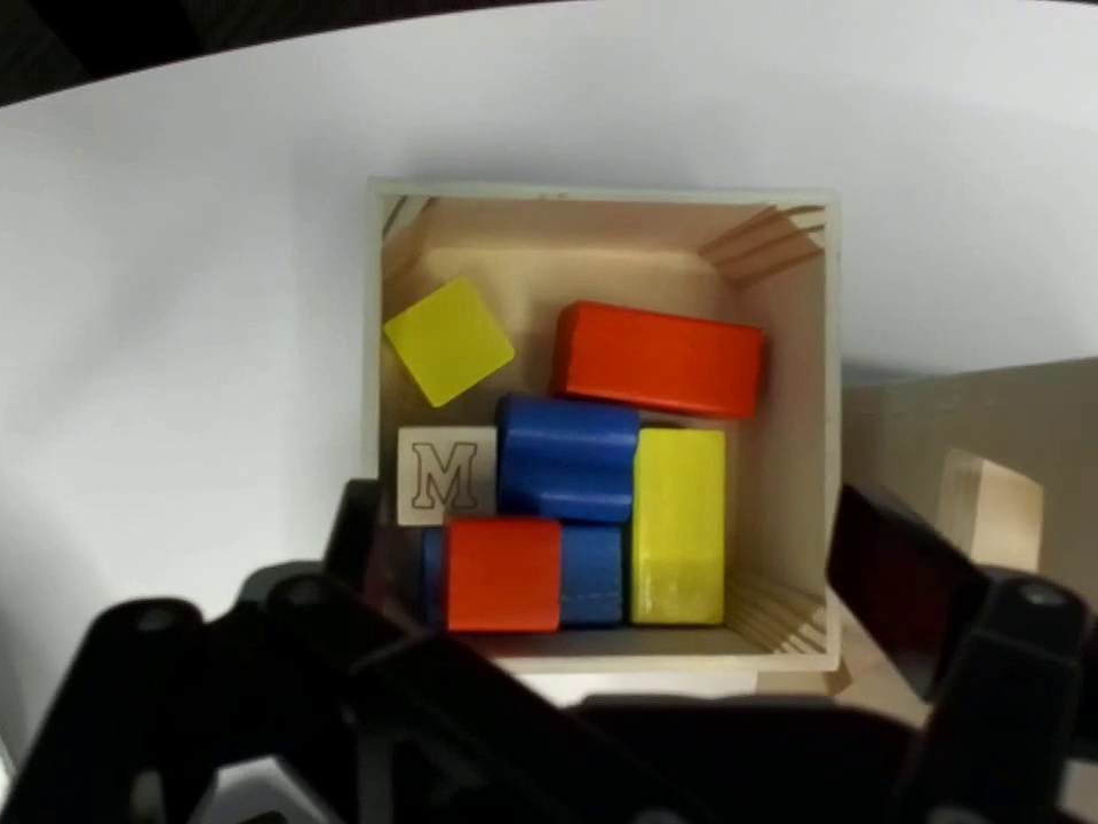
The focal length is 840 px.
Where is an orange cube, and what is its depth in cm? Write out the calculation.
Pixel: (641, 358)
Edge pixels: (555, 345), (760, 376)
Apparent size = sqrt((760 - 555)^2 + (376 - 345)^2) = 207 px
True size ≈ 6.4 cm
Distance from the camera = focal length * true size / apparent size = 840 * 6.4 / 207 = 26.0 cm
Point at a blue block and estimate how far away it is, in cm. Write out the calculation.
Pixel: (590, 541)
Edge pixels: (591, 525), (591, 625)
Apparent size = 625 - 525 = 100 px
True size ≈ 3.0 cm
Distance from the camera = focal length * true size / apparent size = 840 * 3.0 / 100 = 25.2 cm
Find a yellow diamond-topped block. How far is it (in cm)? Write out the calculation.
Pixel: (447, 339)
Edge pixels: (407, 369), (490, 313)
Apparent size = sqrt((490 - 407)^2 + (369 - 313)^2) = 100 px
True size ≈ 3.1 cm
Distance from the camera = focal length * true size / apparent size = 840 * 3.1 / 100 = 26.0 cm
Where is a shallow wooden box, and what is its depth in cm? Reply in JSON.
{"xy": [722, 255], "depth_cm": 28.0}
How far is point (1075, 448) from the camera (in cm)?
17.0
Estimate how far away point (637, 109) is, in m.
0.295
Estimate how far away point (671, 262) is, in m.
0.289
